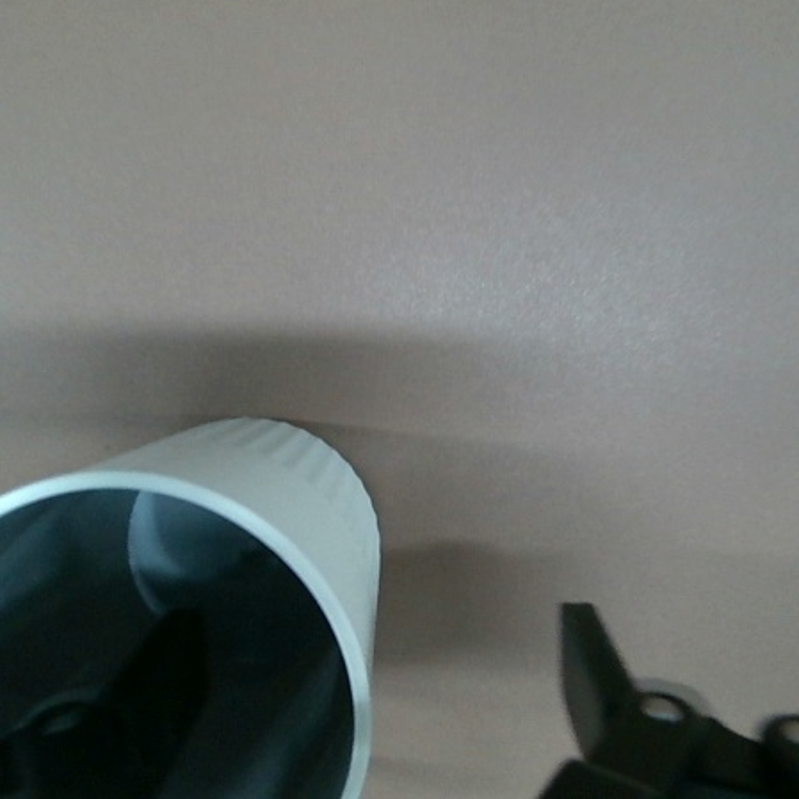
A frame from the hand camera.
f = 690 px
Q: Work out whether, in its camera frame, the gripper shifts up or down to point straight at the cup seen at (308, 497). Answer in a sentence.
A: In this camera frame, the fingers aim at the cup seen at (308, 497) once they move up.
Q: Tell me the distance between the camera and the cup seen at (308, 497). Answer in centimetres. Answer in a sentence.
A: The estimated depth of the cup seen at (308, 497) from the camera is 14.9 cm.
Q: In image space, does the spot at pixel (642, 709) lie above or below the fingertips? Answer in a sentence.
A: In the picture, the spot at pixel (642, 709) is below the fingertips.
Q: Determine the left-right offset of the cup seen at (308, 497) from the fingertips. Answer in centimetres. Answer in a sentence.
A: Laterally, the cup seen at (308, 497) lies away from the gripper tips by 1.5 cm to the left.
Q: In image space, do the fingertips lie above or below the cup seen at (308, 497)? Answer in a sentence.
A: In the image, the fingertips are below the cup seen at (308, 497).
